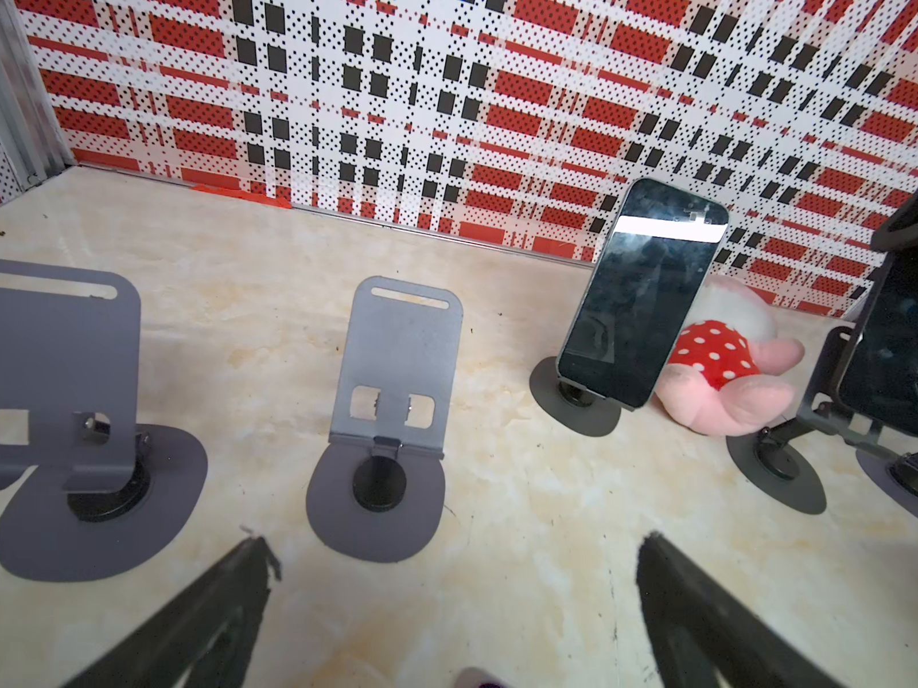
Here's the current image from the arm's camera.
My camera shows the phone at x=672, y=225; should I move up or down in this frame to point straight at it? Format: JSON
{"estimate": "up"}
closer to the fingers: the pink plush toy at x=722, y=390 or the grey stand at x=377, y=481
Format: JSON
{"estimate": "grey stand"}
Determine the left-right offset of the phone at x=672, y=225 from the fingertips. Measure in meters. Format: JSON Use signs: + is right.
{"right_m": 0.156}
How far must the end effector move forward until its tips are level with the phone at x=672, y=225? Measure in meters. Format: JSON
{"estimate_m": 0.212}
